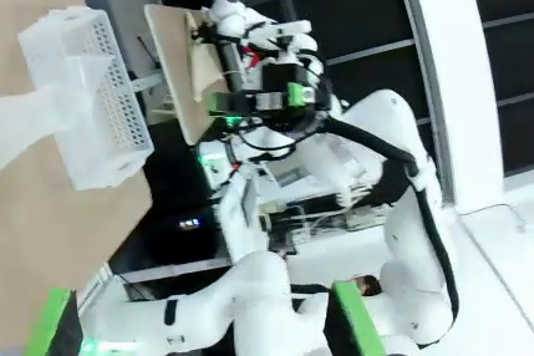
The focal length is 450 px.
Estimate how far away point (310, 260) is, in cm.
434.3
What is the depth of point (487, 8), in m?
3.87
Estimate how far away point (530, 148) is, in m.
4.21
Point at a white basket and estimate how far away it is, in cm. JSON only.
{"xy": [108, 147], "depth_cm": 83.9}
